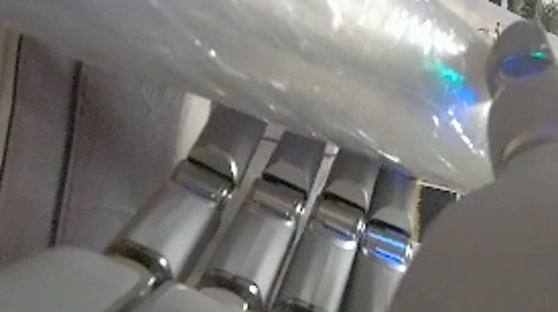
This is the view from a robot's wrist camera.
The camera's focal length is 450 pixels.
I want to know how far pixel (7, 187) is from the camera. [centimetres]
Its depth is about 46.4 centimetres.
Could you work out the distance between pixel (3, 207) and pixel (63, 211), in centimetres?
About 4.7 centimetres.
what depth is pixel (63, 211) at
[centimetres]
Pixel (63, 211) sits about 47.5 centimetres away.
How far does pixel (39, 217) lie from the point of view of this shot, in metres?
Its depth is about 0.470 metres.
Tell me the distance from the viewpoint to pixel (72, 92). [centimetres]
Close to 47.2 centimetres.
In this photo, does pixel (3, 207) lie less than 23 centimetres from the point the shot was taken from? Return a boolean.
false
